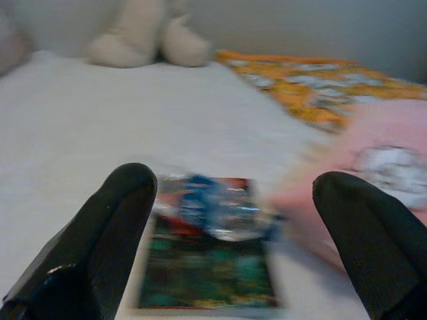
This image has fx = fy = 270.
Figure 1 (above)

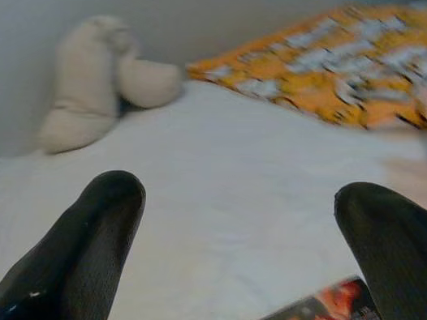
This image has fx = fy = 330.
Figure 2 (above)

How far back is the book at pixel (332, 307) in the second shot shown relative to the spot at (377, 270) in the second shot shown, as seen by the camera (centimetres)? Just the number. 24.0
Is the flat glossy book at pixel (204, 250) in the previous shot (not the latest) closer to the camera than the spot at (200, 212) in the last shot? yes
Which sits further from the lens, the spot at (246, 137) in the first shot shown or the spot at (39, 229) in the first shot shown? spot at (246, 137) in the first shot shown
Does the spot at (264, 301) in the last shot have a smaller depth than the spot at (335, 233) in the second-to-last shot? no
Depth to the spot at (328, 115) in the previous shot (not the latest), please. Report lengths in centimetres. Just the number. 68.3
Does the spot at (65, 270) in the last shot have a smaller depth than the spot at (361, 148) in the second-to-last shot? yes
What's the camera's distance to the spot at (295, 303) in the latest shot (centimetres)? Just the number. 34.4
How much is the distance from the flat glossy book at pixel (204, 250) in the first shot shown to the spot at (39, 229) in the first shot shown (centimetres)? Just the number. 19.9
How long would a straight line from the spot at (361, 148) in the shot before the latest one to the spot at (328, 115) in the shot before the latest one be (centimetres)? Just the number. 41.5
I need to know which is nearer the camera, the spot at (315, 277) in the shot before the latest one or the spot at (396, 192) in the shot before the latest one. spot at (396, 192) in the shot before the latest one
